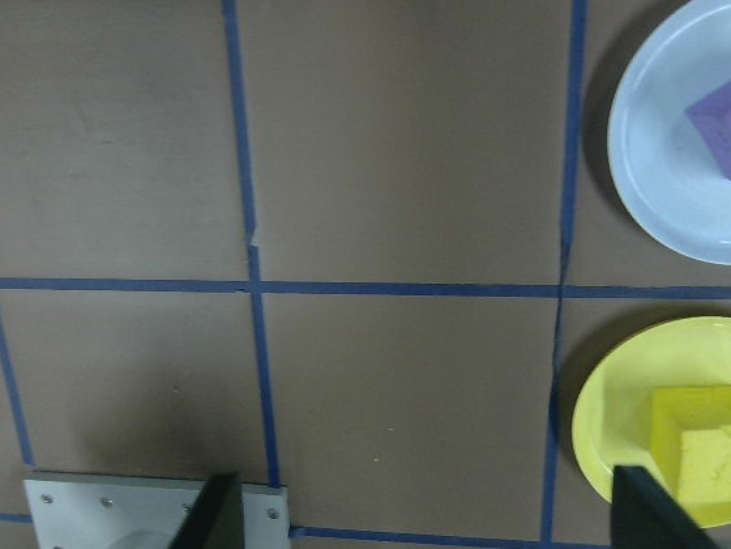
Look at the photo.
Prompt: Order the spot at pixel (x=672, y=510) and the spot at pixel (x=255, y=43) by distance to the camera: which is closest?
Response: The spot at pixel (x=672, y=510)

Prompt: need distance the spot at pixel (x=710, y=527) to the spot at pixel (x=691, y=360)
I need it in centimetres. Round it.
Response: 16 cm

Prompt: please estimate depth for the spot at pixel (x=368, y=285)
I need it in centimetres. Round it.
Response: 48 cm

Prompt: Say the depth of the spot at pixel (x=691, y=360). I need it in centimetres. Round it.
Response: 46 cm

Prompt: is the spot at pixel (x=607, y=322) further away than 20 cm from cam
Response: Yes

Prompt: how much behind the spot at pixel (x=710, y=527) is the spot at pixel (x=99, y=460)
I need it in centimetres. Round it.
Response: 8 cm

